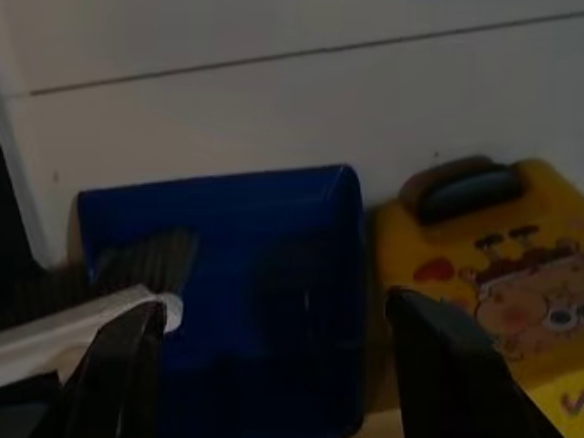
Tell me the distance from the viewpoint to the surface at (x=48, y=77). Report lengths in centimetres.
approx. 54 cm
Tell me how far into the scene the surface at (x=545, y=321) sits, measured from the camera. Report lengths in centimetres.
approx. 51 cm
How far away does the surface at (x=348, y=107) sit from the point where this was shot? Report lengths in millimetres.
approx. 600 mm
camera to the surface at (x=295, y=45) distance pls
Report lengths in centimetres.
approx. 56 cm
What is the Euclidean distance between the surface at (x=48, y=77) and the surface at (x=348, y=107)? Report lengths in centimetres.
approx. 24 cm
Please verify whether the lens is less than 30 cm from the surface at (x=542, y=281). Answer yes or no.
no
